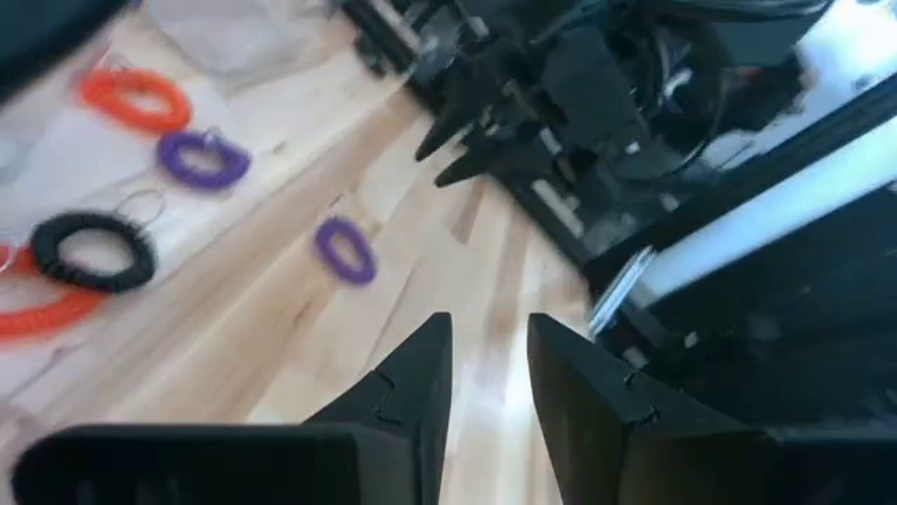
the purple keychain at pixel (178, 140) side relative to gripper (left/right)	left
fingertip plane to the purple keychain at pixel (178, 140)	19.2 cm
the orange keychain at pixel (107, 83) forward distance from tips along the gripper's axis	18.6 cm
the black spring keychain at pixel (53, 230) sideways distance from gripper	left by 18.2 cm
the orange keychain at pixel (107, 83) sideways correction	left by 21.4 cm
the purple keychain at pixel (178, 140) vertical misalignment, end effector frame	up by 2.7 cm
